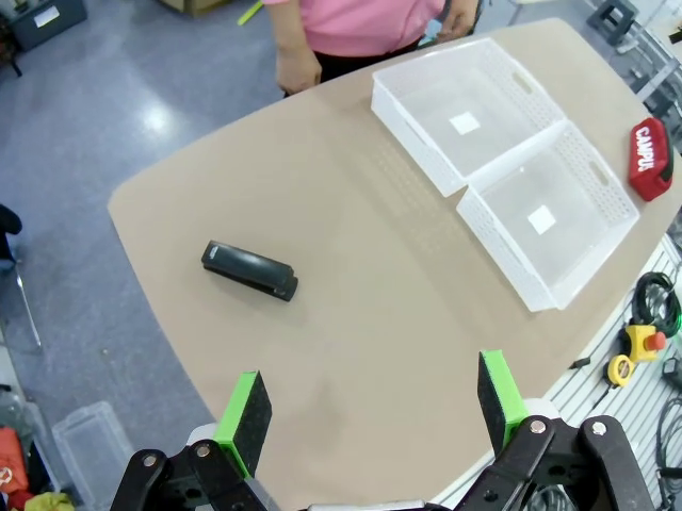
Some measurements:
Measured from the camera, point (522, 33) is 749 mm away.
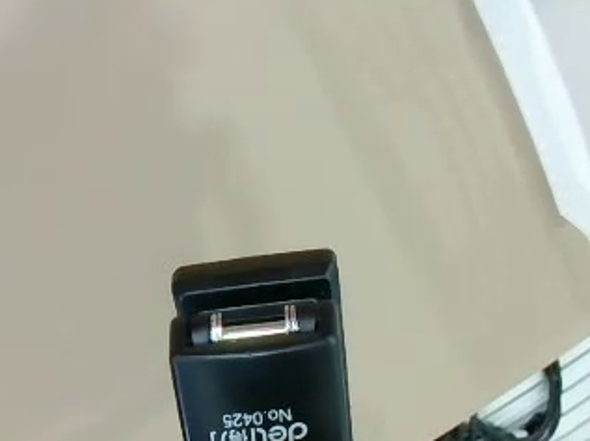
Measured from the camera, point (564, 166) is 377 mm away.
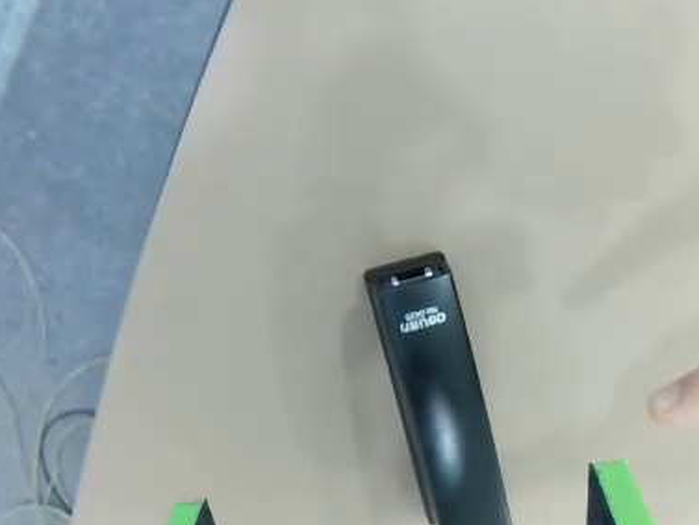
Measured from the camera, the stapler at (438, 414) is 226 mm away.
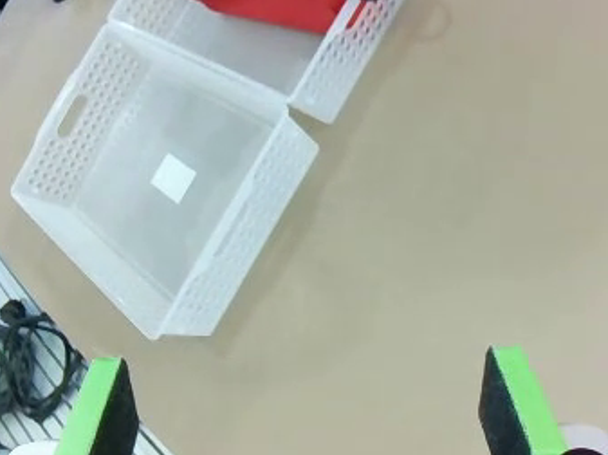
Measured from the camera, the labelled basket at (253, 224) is 533 mm away.
